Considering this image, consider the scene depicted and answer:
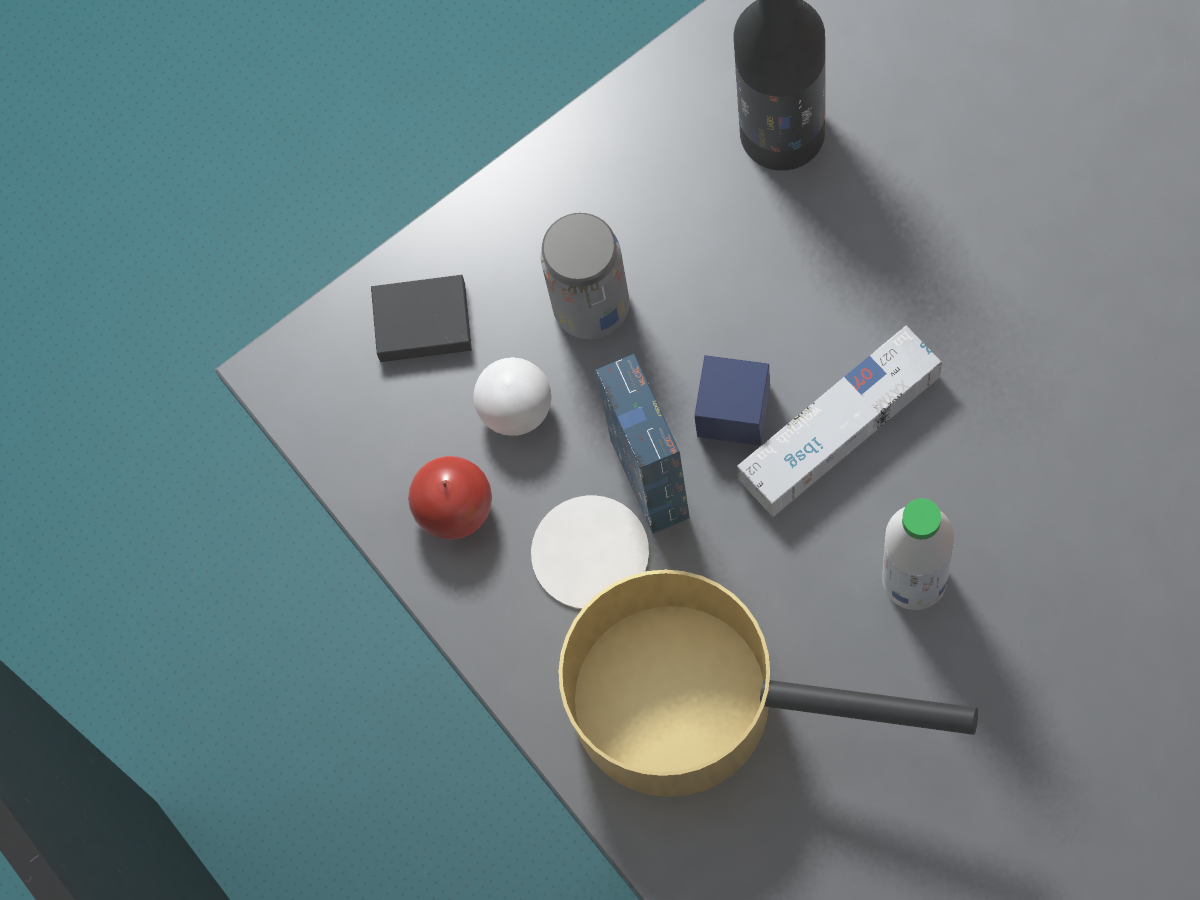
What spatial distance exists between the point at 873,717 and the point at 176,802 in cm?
132.2

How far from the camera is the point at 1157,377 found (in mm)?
2414

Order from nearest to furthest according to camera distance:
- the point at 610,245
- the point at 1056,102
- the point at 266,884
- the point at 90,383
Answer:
the point at 610,245, the point at 1056,102, the point at 266,884, the point at 90,383

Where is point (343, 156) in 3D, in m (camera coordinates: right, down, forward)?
(-0.325, -0.372, 3.577)

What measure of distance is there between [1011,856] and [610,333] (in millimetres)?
565

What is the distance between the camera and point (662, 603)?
236.9 centimetres

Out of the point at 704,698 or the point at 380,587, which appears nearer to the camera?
the point at 704,698

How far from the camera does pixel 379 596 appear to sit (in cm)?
338.7

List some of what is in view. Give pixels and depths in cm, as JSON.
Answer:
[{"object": "block", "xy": [732, 400], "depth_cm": 237.8}, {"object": "box", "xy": [421, 318], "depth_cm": 245.8}]

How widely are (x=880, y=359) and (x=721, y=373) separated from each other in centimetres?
13.7

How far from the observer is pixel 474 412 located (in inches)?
96.49

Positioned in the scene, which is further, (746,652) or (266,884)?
(266,884)

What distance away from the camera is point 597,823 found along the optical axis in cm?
232.7

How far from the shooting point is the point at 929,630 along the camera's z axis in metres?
2.358

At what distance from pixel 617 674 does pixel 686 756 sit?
0.298 ft

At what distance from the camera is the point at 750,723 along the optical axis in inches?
92.14

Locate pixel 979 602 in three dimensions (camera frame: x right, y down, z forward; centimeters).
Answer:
(31.7, 12.8, 236.3)

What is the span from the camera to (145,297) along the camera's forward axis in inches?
139.19
